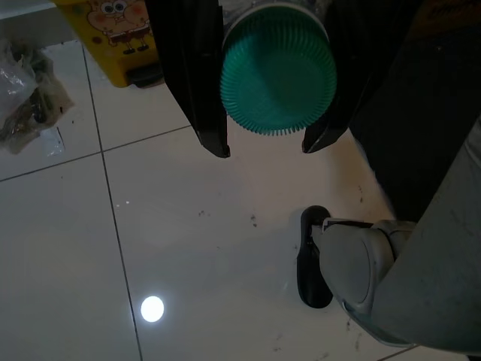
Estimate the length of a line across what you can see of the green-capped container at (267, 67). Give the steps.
Physical size: about 2.6 cm
Edges: (222, 67), (336, 67)
Size in the image = 336 - 222 = 114 px
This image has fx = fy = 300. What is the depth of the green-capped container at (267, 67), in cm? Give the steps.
Depth = focal length * physical size / size in the image = 300 * 2.6 / 114 = 6.8 cm
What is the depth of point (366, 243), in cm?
26.1
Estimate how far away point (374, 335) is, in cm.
25.7
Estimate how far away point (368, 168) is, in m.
0.653
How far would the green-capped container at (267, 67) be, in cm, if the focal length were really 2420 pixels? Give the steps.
Depth = focal length * physical size / size in the image = 2420 * 2.6 / 114 = 55.2 cm
